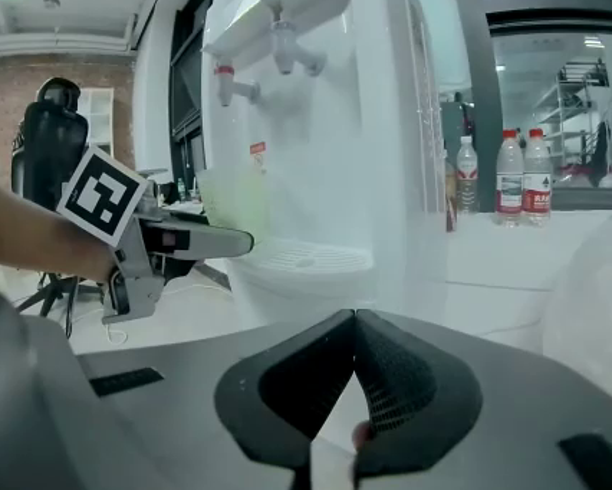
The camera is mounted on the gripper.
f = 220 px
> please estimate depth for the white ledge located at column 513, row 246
Approx. 29.9 cm.
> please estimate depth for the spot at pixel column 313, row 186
Approx. 22.9 cm.
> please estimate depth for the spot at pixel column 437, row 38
Approx. 42.8 cm.
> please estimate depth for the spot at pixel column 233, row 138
Approx. 29.6 cm.
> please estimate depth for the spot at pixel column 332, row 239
Approx. 23.4 cm.
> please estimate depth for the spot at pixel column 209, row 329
Approx. 87.5 cm.
